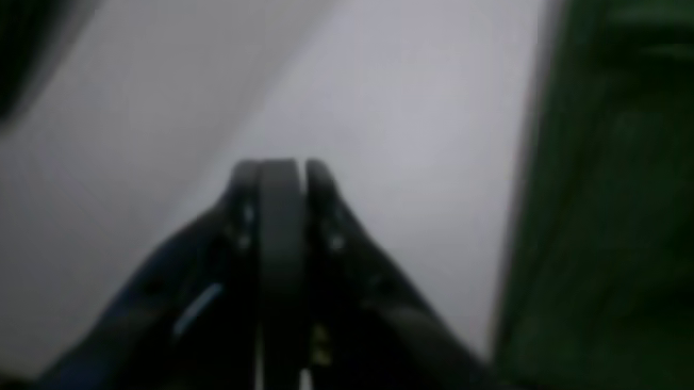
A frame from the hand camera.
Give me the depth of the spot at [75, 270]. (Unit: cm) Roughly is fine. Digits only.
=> 36
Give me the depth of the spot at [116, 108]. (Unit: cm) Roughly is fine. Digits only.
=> 38
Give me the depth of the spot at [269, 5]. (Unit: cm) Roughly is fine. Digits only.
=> 36
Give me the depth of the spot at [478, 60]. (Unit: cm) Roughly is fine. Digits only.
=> 31
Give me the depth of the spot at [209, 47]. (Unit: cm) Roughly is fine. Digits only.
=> 37
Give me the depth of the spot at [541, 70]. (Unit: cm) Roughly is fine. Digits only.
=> 30
